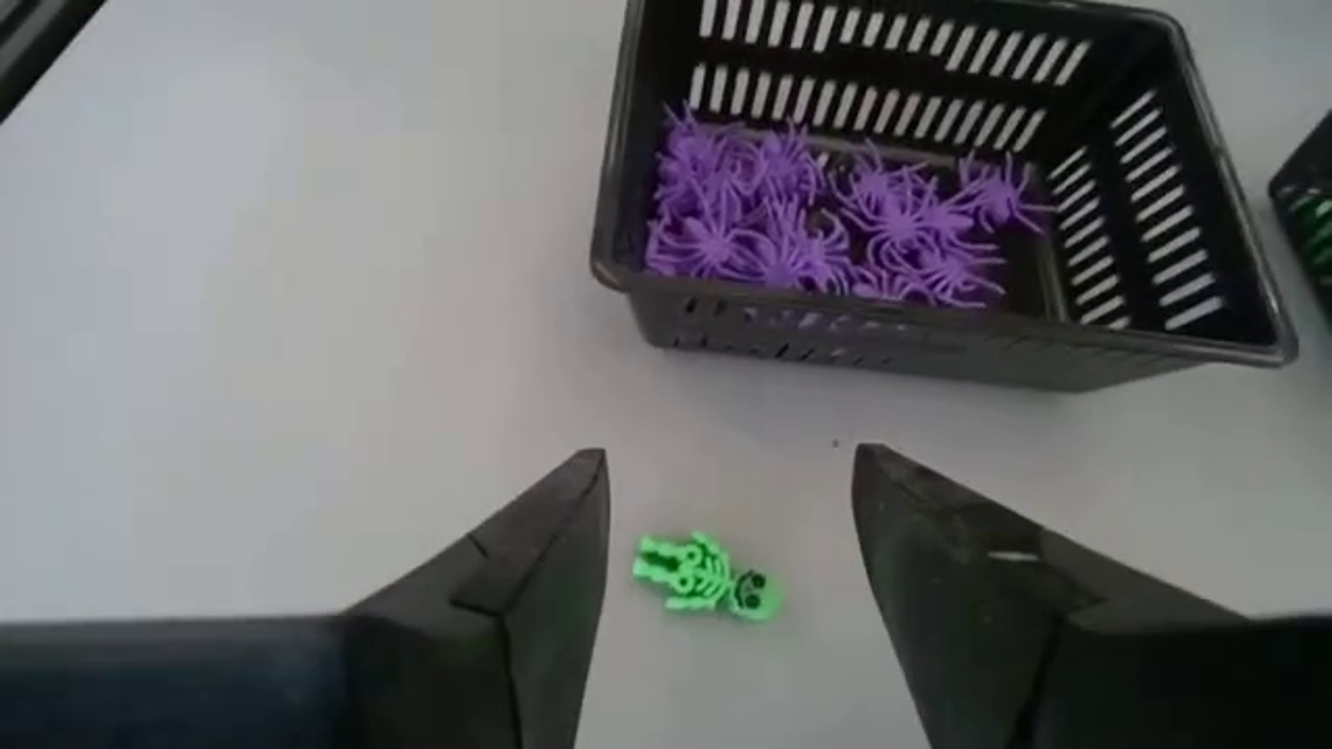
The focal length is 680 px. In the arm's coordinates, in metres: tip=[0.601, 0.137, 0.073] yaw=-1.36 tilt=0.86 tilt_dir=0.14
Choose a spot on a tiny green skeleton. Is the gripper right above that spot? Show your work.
Tiny green skeleton: pixel (704, 579)
Spot straight below the gripper: (687, 573)
Offset right in the image ≈ 0.005 m
Offset up in the image ≈ -0.001 m
Image right, in the arm's axes = (cos(yaw), sin(yaw)) = (cos(-1.36), sin(-1.36)) = (0.209, -0.978)
Image up, in the arm's axes = (-sin(yaw), cos(yaw)) = (0.978, 0.209)
Move = offset right × image right + offset up × image up = 0.005 × (0.209, -0.978) + (-0.001) × (0.978, 0.209) = (0.000, -0.005) m
Goal = tip + move = (0.601, 0.137) + (0.000, -0.005) = (0.601, 0.132) m
Distance to move = √(0.000² + (-0.005)²) = 0.005 m
Lined up (within 0.02 m)? 0.005 < 0.02, so yes
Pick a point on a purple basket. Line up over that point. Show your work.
Purple basket: pixel (941, 198)
Spot straight below the gripper: (687, 573)
Offset right in the image ≈ 0.085 m
Offset up in the image ≈ 0.119 m
Image right, in the arm's axes = (cos(yaw), sin(yaw)) = (cos(-1.36), sin(-1.36)) = (0.209, -0.978)
Image up, in the arm's axes = (-sin(yaw), cos(yaw)) = (0.978, 0.209)
Move = offset right × image right + offset up × image up = 0.085 × (0.209, -0.978) + 0.119 × (0.978, 0.209) = (0.134, -0.058) m
Goal = tip + move = (0.601, 0.137) + (0.134, -0.058) = (0.735, 0.079) m
Distance to move = √(0.134² + (-0.058)²) = 0.146 m
Lined up already (within 0.02 m)? 0.146 ≥ 0.02, so no
